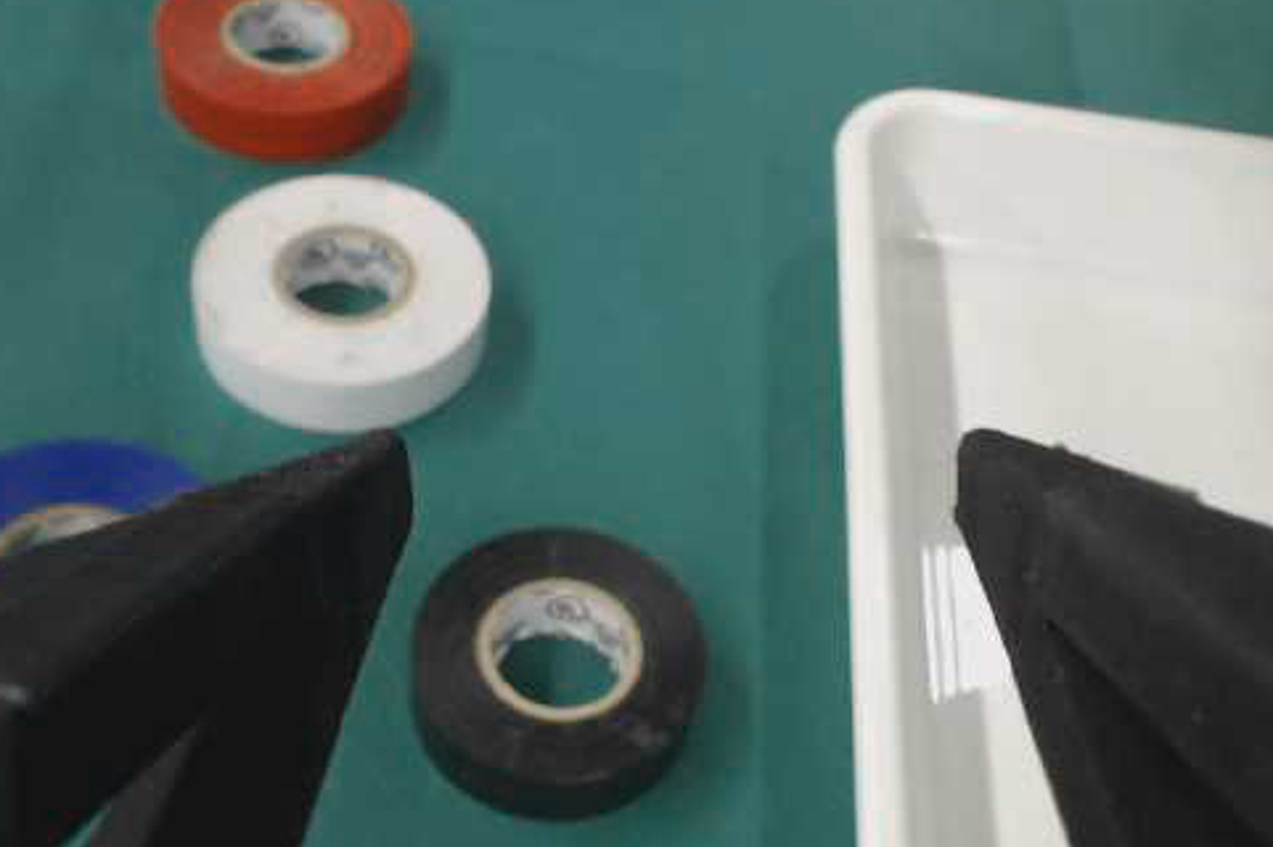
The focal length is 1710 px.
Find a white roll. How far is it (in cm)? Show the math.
Pixel: (350, 234)
Endpoints: (194, 303), (488, 303)
Size in the image = 488 - 194 = 294 px
True size ≈ 7.2 cm
Depth = focal length * true size / size in the image = 1710 * 7.2 / 294 = 41.9 cm
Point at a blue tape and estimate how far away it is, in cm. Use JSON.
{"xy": [70, 472], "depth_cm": 38.7}
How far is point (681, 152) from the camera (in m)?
0.522
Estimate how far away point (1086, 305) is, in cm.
50.8
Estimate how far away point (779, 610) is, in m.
0.418
